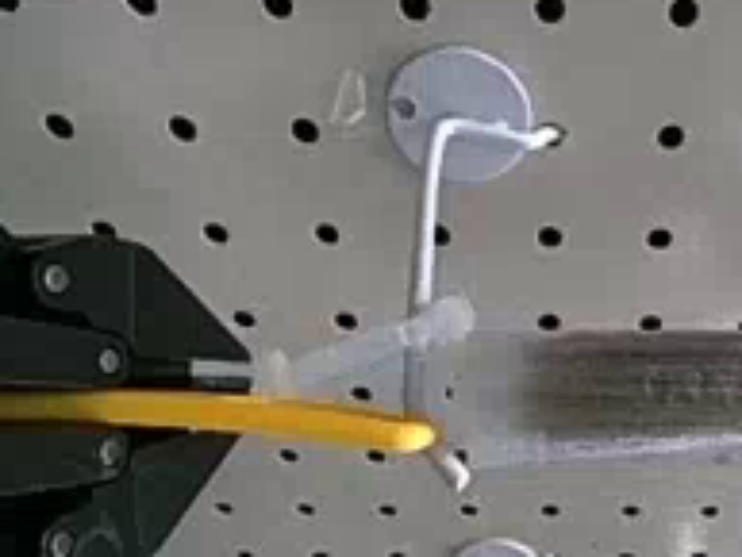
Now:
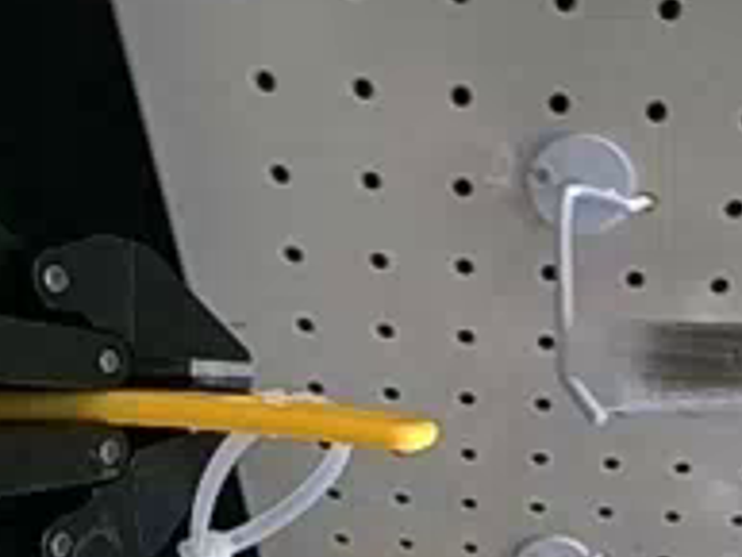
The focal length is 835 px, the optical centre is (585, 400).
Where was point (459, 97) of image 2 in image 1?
[274, 4]
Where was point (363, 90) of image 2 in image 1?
[141, 2]
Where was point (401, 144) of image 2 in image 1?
[210, 75]
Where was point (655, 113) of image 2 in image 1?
[548, 10]
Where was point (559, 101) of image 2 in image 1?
[414, 2]
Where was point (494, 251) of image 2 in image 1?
[361, 212]
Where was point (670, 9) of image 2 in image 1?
out of view
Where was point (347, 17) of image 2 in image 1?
out of view
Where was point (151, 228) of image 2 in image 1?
out of view
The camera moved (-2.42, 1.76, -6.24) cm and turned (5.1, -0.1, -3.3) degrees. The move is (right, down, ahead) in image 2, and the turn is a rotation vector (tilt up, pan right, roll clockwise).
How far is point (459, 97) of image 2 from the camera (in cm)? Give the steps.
Same point in image 1: (274, 4)
Lens distortion: small
With the camera's turn undone = (274, 4) rotated by (-5.1, 0.1, 3.3) degrees = (308, 75)
Shift in x = 308 − 459 = -151 px
Pixels from centre = 308 − 585 = -277 px
Depth = (focal length × move right − pixels from centre × move ahead) ÷ shift = (835 × (-2.42) − (-277) × (-6.24)) ÷ (-151) = (-2020.7 − 1728.48) ÷ (-151) = -3749.18 ÷ (-151) = 24.8 cm
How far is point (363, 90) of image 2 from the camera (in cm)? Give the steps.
Same point in image 1: (141, 2)
Lens distortion: small
With the camera's turn undone = (141, 2) rotated by (-5.1, 0.1, 3.3) degrees = (180, 67)
Shift in x = 180 − 363 = -183 px
Pixels from centre = 180 − 585 = -405 px
Depth = (focal length × move right − pixels from centre × move ahead) ÷ shift = (835 × (-2.42) − (-405) × (-6.24)) ÷ (-183) = (-2020.7 − 2527.2) ÷ (-183) = -4547.9 ÷ (-183) = 24.9 cm
